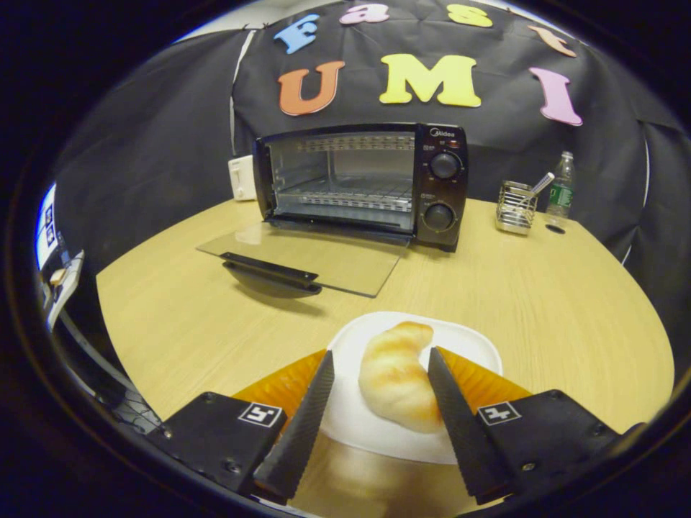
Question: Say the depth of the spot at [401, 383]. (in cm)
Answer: Roughly 12.0 centimeters

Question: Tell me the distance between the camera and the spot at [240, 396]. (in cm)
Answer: Roughly 8.5 centimeters

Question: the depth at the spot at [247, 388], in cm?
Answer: Roughly 9.4 centimeters

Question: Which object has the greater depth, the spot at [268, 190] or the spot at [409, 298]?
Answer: The spot at [268, 190]

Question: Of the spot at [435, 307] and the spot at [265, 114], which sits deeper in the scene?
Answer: The spot at [265, 114]

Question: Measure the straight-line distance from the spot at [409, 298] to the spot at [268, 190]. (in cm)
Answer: Roughly 31.8 centimeters

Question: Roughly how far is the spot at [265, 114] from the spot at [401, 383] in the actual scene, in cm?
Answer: Roughly 105.7 centimeters

